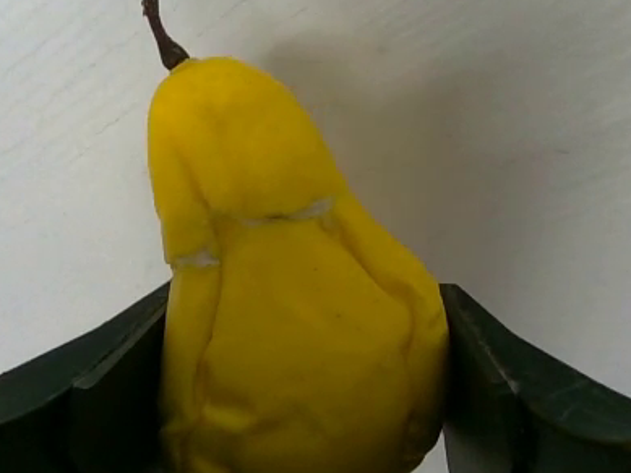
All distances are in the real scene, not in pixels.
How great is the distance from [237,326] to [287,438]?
20 millimetres

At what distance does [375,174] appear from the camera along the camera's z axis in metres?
0.170

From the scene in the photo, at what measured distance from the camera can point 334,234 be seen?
0.368ft

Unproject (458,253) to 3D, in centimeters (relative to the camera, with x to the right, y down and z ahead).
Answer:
(4.0, 0.5, 17.8)

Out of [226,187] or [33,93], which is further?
[33,93]

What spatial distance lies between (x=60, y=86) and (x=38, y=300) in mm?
80

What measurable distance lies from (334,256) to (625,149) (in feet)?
0.293

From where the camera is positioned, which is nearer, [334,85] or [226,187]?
[226,187]

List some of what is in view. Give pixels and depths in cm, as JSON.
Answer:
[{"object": "pear", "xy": [276, 318], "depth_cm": 10.7}]

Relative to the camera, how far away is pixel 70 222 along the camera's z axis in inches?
7.72

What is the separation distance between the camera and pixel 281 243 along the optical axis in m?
0.110

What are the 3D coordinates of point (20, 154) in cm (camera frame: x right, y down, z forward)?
(-8.6, -2.4, 18.6)

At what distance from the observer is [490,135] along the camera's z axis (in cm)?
15.9

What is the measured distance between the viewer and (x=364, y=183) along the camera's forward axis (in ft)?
0.565

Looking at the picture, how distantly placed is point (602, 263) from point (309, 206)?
10.2 centimetres

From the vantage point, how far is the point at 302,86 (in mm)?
160

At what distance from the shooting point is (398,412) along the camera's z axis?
0.356 feet

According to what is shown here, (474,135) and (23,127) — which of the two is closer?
(474,135)
